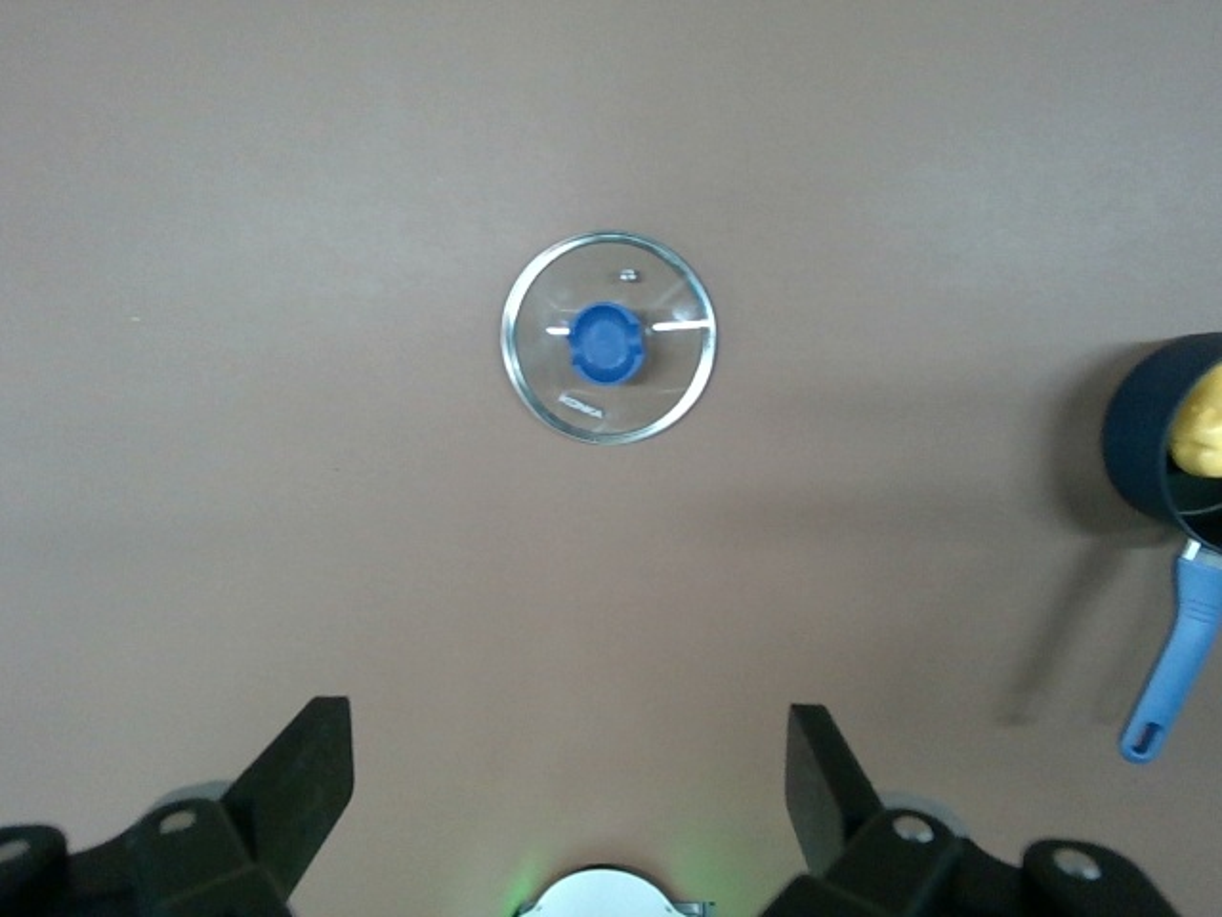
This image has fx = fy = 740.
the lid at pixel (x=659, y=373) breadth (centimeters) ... 17.7
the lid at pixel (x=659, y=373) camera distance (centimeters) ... 61.5
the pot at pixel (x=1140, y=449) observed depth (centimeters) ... 55.8
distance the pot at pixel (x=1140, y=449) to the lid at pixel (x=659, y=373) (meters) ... 0.373
